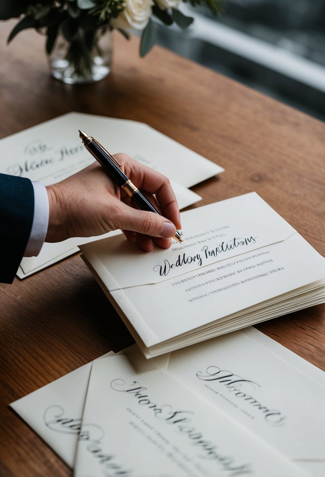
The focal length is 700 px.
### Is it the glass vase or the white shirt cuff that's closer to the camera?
the white shirt cuff

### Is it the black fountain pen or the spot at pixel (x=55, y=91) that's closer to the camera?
the black fountain pen

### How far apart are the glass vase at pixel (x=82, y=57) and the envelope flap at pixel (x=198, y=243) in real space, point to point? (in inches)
14.8 in

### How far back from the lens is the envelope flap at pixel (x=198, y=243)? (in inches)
25.1 in

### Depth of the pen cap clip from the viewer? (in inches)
25.2 in

